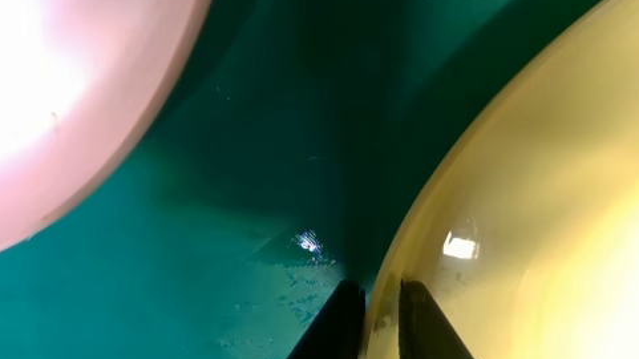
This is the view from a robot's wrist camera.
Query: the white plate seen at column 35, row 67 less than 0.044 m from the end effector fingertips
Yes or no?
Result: No.
